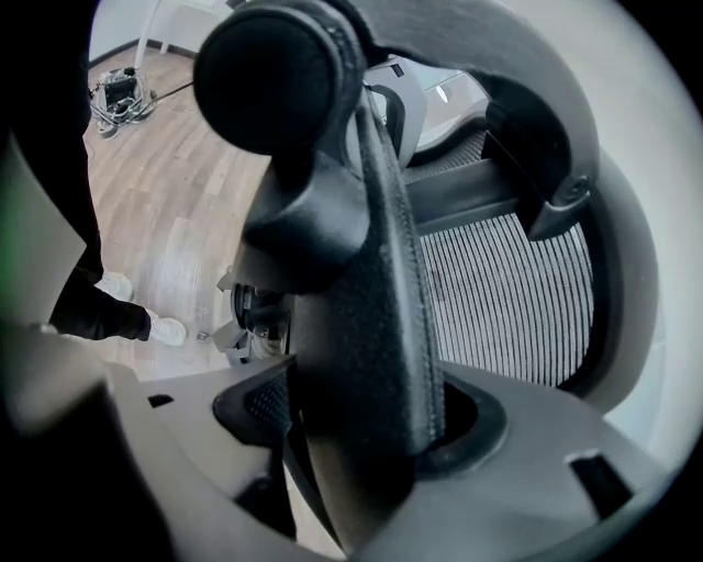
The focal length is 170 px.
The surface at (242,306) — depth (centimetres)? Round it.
Somewhere near 27 cm.

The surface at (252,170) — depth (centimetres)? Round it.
Somewhere near 98 cm.

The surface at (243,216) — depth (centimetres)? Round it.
Somewhere near 91 cm.

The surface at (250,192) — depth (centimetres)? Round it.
Somewhere near 96 cm.

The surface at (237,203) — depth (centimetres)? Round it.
Somewhere near 89 cm.

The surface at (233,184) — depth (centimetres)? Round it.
Somewhere near 87 cm.

